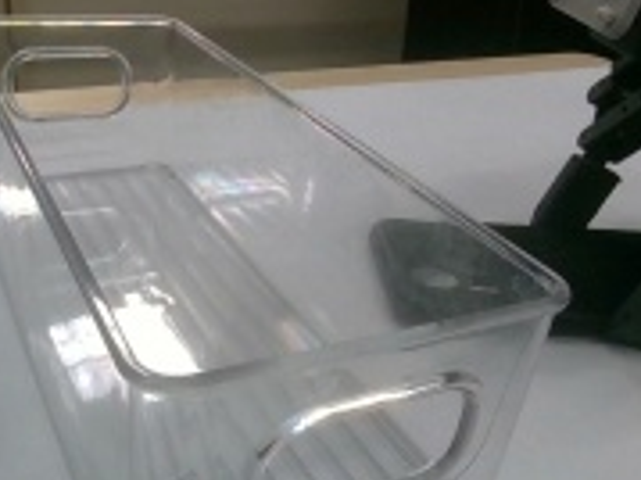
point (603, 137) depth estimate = 33.9cm.
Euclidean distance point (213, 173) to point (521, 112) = 27.4cm.
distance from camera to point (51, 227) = 16.9cm.
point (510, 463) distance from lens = 23.1cm.
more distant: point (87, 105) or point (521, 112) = Point (521, 112).
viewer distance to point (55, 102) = 35.4cm.
